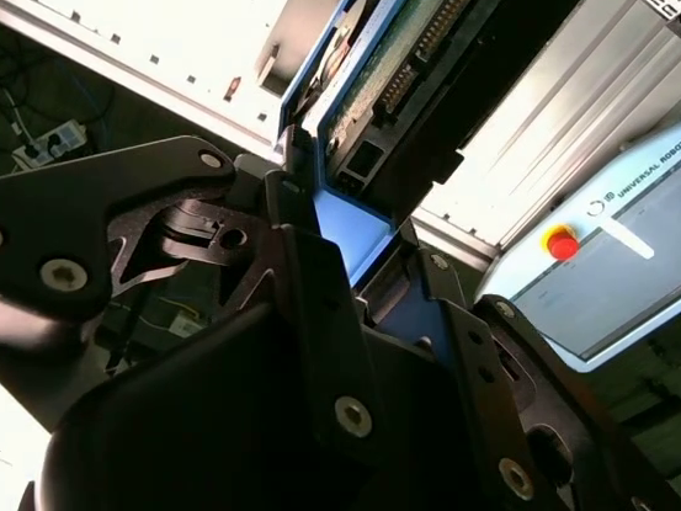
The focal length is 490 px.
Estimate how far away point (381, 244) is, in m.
0.137
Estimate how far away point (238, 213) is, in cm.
11.0
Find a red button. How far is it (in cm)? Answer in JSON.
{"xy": [562, 245], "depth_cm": 51.5}
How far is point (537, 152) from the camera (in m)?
0.518
